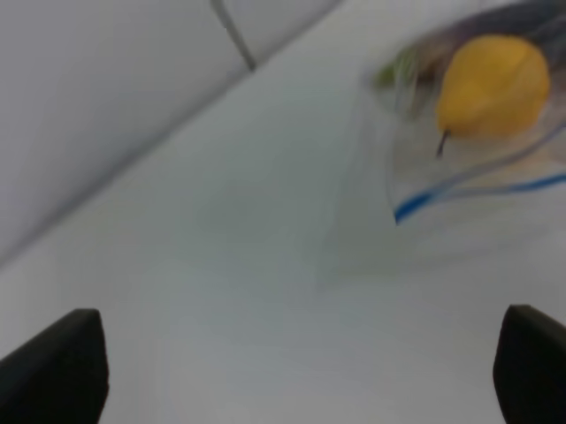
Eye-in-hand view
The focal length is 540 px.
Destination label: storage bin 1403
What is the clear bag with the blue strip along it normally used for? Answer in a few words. Holding or storing items.
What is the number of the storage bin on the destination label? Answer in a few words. Bin 1403
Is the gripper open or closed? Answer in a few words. It is open.
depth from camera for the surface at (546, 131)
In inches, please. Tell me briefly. Close to 15.0 in.
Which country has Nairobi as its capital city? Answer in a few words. Kenya
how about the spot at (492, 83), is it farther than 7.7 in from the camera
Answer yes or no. yes
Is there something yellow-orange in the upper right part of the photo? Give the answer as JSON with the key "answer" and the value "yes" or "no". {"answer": "yes"}
